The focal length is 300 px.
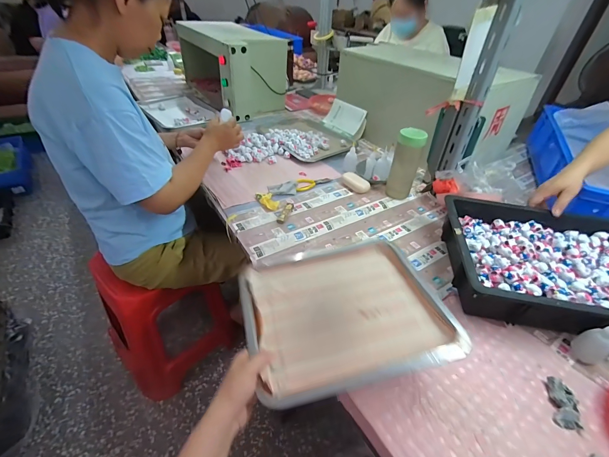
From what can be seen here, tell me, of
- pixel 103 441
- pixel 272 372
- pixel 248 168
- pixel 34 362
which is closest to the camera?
pixel 272 372

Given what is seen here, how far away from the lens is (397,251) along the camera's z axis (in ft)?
1.880

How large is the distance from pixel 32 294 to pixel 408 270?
1.629 m

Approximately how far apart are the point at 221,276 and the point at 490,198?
2.541 feet

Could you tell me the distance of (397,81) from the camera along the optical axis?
897mm

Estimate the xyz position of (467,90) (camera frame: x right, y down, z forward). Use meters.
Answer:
(0.388, -0.328, 0.711)

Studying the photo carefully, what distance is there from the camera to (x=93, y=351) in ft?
3.932

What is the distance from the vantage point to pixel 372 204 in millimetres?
803

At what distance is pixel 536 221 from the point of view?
695 mm

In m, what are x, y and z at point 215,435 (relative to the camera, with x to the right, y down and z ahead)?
(-0.105, 0.245, 0.352)

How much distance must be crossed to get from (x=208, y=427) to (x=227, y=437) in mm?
28

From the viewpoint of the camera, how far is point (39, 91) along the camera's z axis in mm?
531

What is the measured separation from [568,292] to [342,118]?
870 mm

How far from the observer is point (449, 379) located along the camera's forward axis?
478 mm

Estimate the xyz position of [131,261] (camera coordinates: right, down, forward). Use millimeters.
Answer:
(-466, 90, 804)

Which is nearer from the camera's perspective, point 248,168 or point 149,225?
point 149,225

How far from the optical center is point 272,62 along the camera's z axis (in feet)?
3.877

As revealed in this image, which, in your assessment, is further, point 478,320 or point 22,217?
point 22,217

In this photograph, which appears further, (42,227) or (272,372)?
(42,227)

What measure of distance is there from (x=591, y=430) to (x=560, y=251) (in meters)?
0.337

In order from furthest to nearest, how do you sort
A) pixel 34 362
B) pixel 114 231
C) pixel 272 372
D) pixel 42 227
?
pixel 42 227 > pixel 34 362 > pixel 114 231 > pixel 272 372

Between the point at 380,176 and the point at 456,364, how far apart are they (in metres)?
0.539

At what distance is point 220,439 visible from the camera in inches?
14.00
